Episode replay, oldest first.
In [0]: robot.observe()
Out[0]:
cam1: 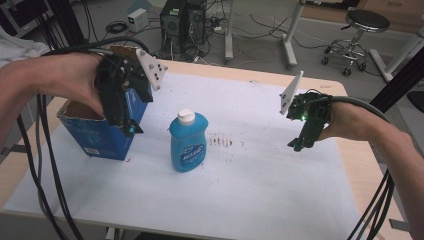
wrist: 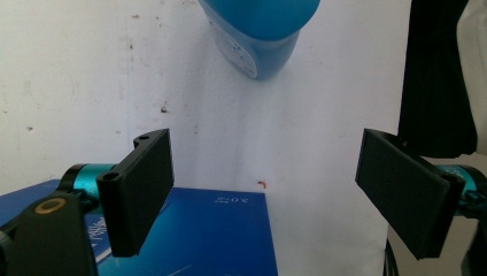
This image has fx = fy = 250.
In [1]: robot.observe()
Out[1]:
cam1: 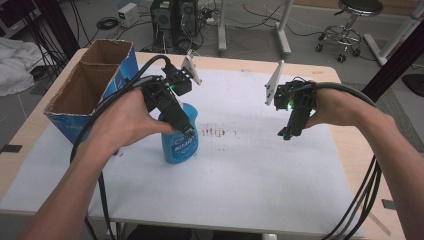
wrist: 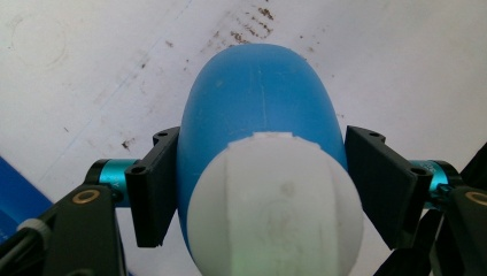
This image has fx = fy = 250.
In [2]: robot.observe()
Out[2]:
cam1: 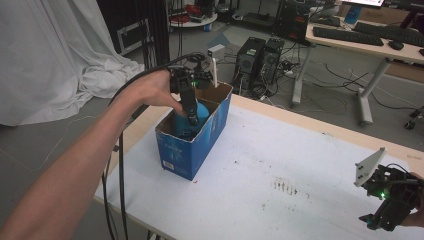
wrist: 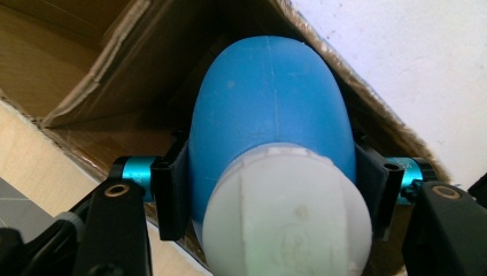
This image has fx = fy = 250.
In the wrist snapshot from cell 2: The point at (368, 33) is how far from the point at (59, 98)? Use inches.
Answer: About 10.2 in
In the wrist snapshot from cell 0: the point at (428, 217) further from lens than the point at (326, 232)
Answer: No
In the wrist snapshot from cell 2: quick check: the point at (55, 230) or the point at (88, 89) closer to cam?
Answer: The point at (55, 230)
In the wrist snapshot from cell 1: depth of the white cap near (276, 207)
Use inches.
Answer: About 2.2 in
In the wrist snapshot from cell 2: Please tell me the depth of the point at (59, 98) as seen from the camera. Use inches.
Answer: About 4.7 in
